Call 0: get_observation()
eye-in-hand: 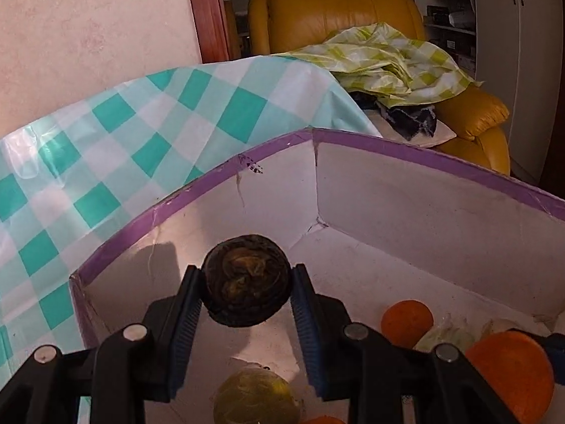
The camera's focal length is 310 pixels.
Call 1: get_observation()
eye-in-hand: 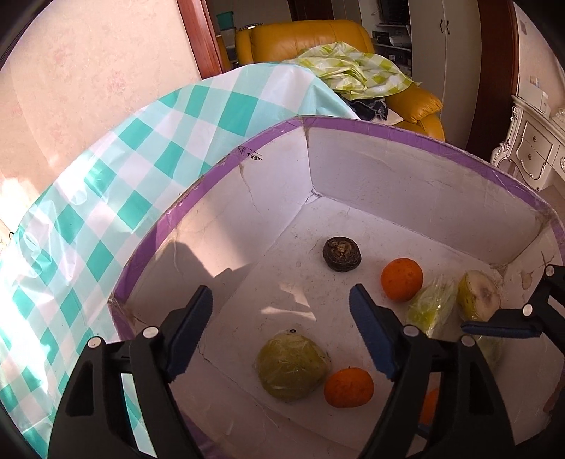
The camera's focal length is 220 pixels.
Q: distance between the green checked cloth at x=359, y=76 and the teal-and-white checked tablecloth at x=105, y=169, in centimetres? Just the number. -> 98.4
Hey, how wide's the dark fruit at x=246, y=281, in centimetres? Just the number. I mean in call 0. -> 3.2
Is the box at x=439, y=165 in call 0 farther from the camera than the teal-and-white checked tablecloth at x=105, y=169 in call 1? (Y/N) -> N.
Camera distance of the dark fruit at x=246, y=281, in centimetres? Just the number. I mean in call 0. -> 10.7
